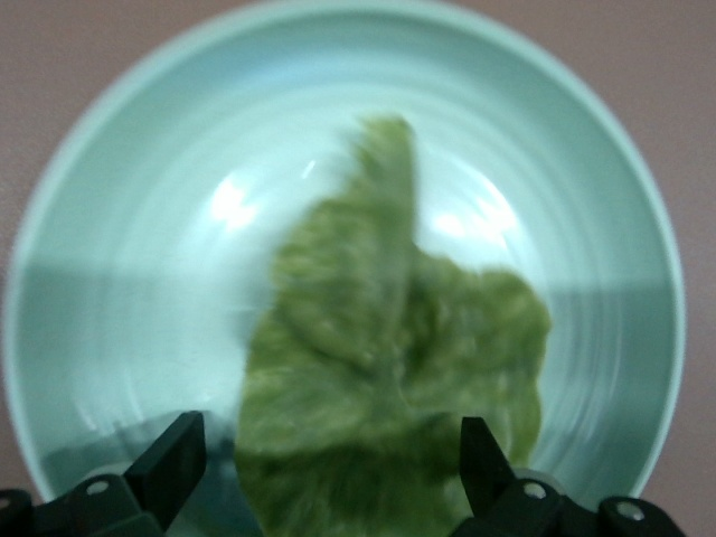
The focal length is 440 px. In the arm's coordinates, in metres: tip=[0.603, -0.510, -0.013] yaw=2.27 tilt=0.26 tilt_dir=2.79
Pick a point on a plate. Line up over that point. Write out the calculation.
Plate: at (101, 281)
Where the gripper would land: (334, 437)
Gap right in the image ≈ -0.075 m
Gap up in the image ≈ 0.059 m
Image right, in the arm's axes = (cos(yaw), sin(yaw)) = (cos(2.27), sin(2.27)) = (-0.644, 0.765)
Image up, in the arm's axes = (-sin(yaw), cos(yaw)) = (-0.765, -0.644)
Move = gap right * image right + gap up * image up = -0.075 * (-0.644, 0.765) + 0.059 * (-0.765, -0.644) = (0.003, -0.095) m
New position = tip + move = (0.603, -0.510) + (0.003, -0.095) = (0.606, -0.605) m
Distance to move = sqrt(0.003^2 + (-0.095)^2) = 0.095 m
Lined up to begin with (within 0.02 m)? 0.095 >= 0.02, so no
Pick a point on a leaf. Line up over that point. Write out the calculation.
Leaf: at (391, 392)
Where the gripper would land: (334, 437)
Gap right in the image ≈ 0.015 m
Gap up in the image ≈ 0.021 m
Image right, in the arm's axes = (cos(yaw), sin(yaw)) = (cos(2.27), sin(2.27)) = (-0.644, 0.765)
Image up, in the arm's axes = (-sin(yaw), cos(yaw)) = (-0.765, -0.644)
Move = gap right * image right + gap up * image up = 0.015 * (-0.644, 0.765) + 0.021 * (-0.765, -0.644) = (-0.026, -0.002) m
New position = tip + move = (0.603, -0.510) + (-0.026, -0.002) = (0.577, -0.512) m
Distance to move = sqrt((-0.026)^2 + (-0.002)^2) = 0.026 m
Lined up to begin with (within 0.02 m)? 0.026 >= 0.02, so no
